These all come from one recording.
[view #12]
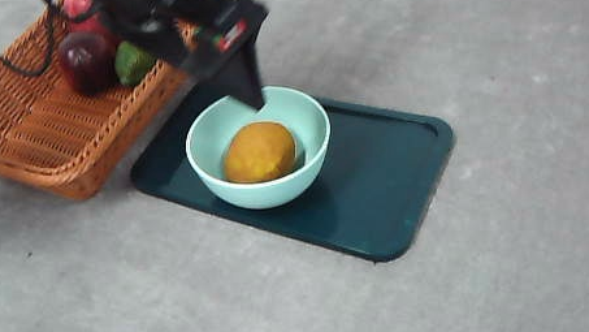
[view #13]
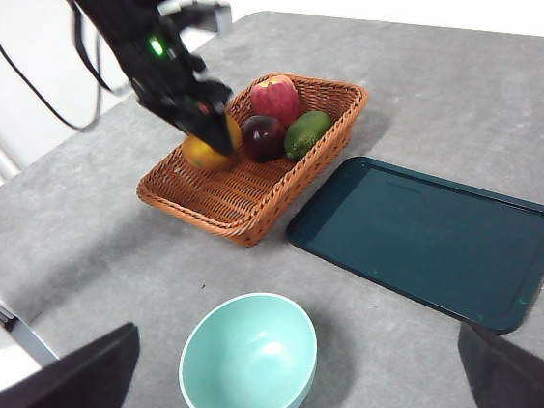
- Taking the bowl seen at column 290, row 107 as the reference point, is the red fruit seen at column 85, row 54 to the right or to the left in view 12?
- Left.
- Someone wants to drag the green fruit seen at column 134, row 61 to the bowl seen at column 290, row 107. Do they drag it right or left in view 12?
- Right.
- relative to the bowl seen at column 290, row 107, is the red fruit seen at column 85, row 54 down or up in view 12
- Up.
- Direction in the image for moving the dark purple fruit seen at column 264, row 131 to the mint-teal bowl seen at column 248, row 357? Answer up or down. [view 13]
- Down.
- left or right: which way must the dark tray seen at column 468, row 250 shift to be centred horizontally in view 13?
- Left.
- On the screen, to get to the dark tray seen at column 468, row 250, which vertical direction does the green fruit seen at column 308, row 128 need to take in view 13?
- Down.
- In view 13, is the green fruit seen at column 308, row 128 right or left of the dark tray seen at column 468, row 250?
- Left.
